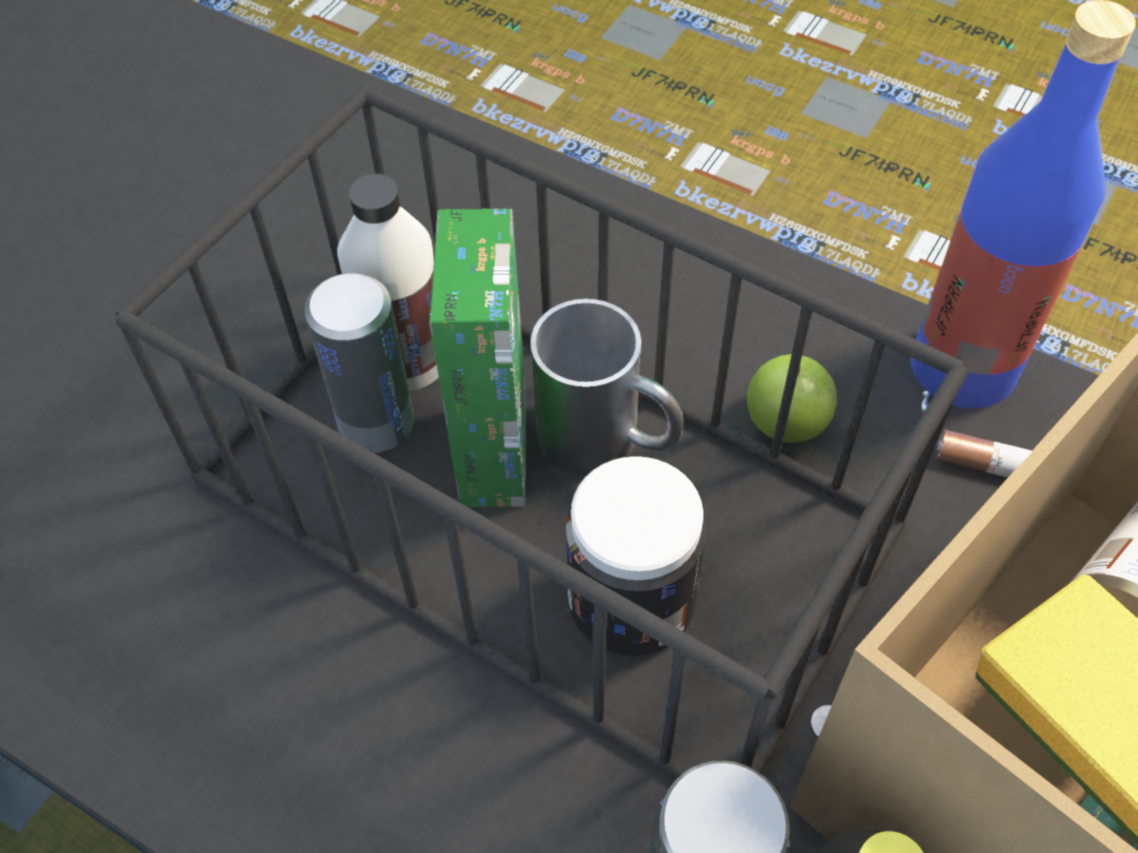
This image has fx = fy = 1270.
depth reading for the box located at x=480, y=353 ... 0.71 m
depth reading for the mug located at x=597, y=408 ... 0.80 m
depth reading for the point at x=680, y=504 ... 0.72 m
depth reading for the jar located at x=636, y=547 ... 0.70 m
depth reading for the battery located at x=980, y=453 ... 0.85 m
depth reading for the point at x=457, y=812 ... 0.74 m
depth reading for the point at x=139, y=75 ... 1.10 m
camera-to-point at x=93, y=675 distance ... 0.79 m
